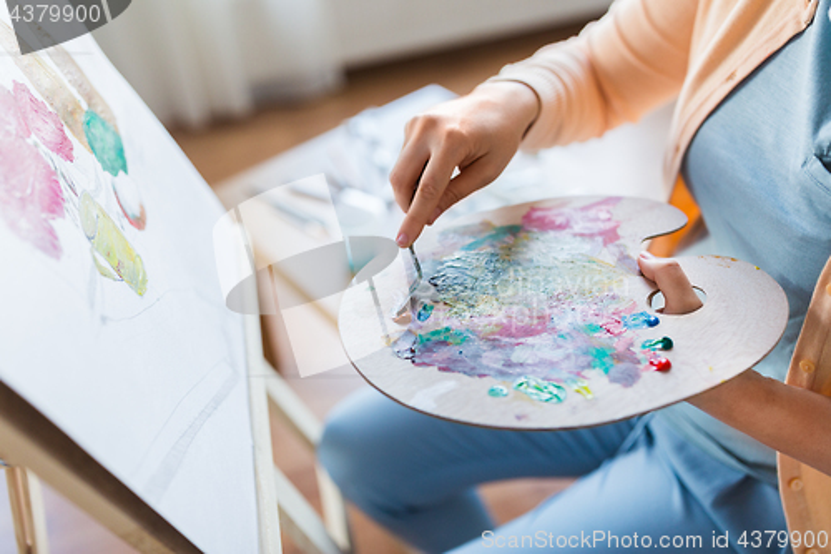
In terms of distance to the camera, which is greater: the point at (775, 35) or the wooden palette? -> The point at (775, 35) is deeper.
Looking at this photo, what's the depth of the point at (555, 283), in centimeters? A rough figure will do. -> 70 cm from the camera.
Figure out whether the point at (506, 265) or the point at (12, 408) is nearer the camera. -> It's the point at (12, 408).
